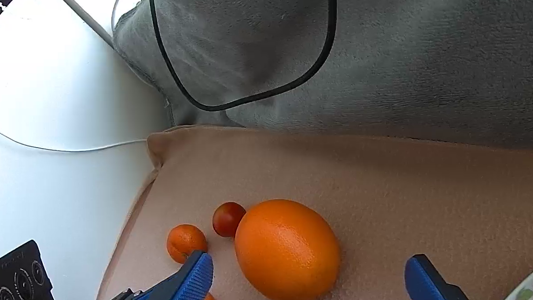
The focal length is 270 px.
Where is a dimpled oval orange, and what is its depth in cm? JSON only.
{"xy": [288, 253], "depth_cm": 14.6}
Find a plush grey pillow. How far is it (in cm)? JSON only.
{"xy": [491, 24], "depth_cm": 7.5}
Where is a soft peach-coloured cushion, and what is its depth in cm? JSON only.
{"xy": [486, 212], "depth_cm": 14.3}
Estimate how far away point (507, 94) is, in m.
0.10
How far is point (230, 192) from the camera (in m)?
0.27
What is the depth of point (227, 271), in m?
0.23
